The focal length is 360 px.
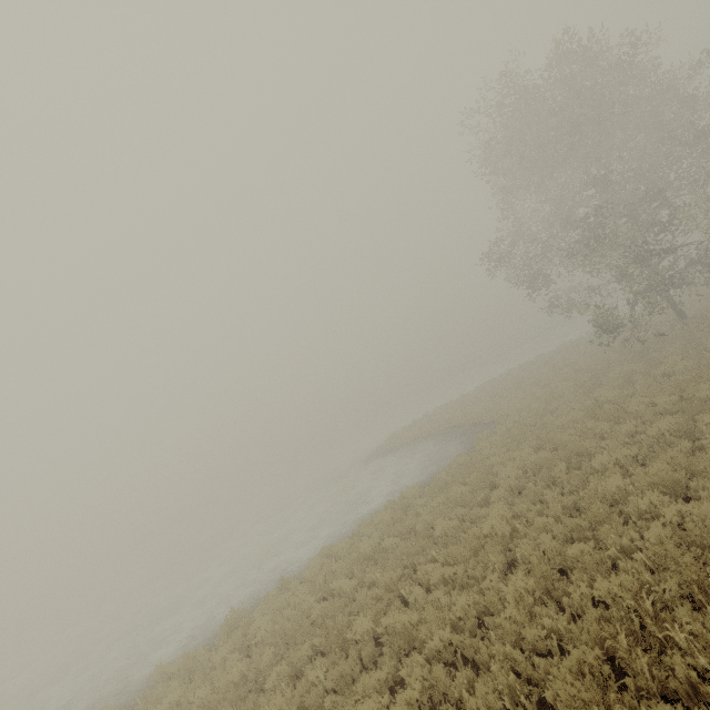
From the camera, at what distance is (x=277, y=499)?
3466cm

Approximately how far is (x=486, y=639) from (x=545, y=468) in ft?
20.6

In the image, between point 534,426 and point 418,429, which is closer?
point 534,426

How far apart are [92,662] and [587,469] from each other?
21.7 meters

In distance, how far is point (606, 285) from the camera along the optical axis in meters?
22.0

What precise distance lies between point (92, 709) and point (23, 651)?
21851 mm

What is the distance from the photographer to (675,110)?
18.6 meters

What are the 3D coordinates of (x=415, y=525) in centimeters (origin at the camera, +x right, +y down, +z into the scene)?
(209, 588, 1227)

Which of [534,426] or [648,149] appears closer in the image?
[534,426]

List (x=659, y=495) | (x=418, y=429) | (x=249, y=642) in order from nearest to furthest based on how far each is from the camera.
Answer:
1. (x=659, y=495)
2. (x=249, y=642)
3. (x=418, y=429)

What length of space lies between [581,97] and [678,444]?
60.6 feet

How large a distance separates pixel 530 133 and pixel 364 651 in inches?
1013

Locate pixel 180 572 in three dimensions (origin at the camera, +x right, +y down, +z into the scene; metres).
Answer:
(-12.04, 15.03, 24.47)

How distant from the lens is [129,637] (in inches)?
656

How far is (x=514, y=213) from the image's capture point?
80.7 ft

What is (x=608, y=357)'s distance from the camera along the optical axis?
22.3 metres

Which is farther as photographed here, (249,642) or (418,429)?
(418,429)

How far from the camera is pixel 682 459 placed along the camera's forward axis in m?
7.89

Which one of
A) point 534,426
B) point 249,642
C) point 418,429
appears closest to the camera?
point 249,642

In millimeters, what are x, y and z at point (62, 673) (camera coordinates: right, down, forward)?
(-13419, 14642, 16297)

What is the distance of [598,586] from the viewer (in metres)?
5.61
